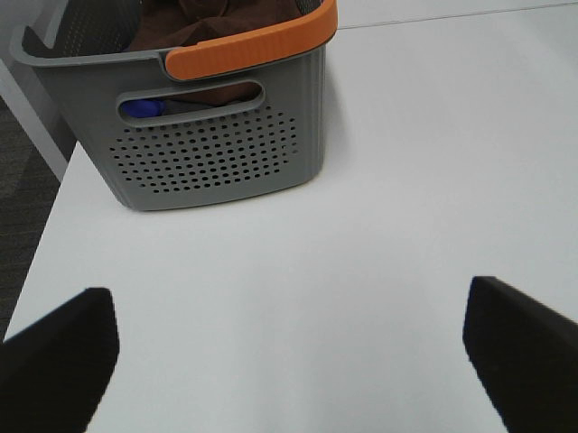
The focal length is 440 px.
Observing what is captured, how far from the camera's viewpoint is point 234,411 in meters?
0.339

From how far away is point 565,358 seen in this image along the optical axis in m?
0.082

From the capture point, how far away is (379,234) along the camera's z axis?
43.7 centimetres

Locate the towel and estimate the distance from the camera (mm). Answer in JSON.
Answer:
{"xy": [212, 20], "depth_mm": 564}

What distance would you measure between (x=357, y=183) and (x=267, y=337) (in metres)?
0.195

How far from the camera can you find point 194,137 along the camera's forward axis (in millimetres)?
395

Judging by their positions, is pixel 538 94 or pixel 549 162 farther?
pixel 538 94

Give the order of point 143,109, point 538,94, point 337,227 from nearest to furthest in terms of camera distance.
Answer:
point 143,109, point 337,227, point 538,94

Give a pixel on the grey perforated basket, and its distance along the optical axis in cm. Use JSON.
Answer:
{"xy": [218, 153], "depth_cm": 42.0}

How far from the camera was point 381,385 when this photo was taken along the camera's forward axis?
1.125 ft

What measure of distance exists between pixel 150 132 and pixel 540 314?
0.346 m

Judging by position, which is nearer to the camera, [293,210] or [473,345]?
[473,345]

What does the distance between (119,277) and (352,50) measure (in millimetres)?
453

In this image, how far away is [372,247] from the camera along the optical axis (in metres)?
0.427

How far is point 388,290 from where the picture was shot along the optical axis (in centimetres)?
39.6

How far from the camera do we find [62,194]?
0.512 metres

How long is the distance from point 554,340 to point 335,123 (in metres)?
0.484

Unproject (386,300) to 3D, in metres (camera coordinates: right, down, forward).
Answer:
(0.087, 0.091, 0.389)

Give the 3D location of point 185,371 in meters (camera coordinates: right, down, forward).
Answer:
(-0.082, 0.141, 0.363)
